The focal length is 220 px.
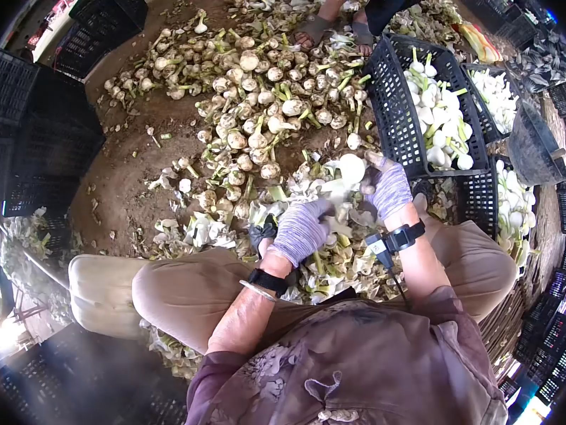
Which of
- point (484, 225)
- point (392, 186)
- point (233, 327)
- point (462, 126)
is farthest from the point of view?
point (484, 225)

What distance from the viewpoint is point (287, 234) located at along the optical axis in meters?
0.32

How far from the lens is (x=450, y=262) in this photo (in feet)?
1.26

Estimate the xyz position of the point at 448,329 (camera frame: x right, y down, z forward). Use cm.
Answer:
(19.5, 13.8, 17.0)

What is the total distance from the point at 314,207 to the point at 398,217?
0.14 metres

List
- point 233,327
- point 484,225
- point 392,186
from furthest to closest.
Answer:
point 484,225, point 392,186, point 233,327

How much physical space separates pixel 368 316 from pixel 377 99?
66.5 centimetres

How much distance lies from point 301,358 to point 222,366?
0.13m

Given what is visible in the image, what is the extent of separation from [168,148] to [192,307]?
23.36 inches

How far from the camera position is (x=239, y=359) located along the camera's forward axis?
9.96 inches

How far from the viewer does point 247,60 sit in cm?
52.9

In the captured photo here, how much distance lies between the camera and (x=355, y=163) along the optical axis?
337mm

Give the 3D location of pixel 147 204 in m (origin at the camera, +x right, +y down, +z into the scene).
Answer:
(-0.485, -0.027, 0.668)

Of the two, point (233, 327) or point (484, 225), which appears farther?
point (484, 225)

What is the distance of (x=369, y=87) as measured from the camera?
0.63m

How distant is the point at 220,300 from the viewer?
31.4cm

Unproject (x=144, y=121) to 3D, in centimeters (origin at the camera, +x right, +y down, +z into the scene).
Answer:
(-54.5, -35.8, 66.9)

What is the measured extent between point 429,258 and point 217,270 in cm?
35.6

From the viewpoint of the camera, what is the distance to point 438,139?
503 millimetres

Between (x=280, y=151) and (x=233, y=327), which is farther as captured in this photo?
(x=280, y=151)

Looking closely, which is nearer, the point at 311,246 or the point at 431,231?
the point at 311,246

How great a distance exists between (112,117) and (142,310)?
885mm

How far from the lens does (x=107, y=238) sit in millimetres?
693
